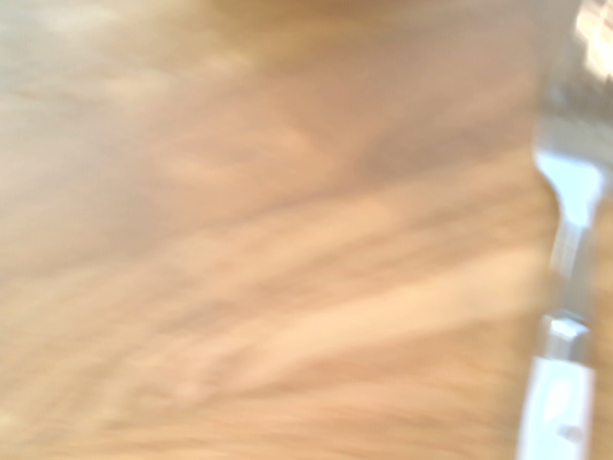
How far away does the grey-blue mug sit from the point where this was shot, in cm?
Grey-blue mug not visible.
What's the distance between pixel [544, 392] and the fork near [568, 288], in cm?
3.2 cm.
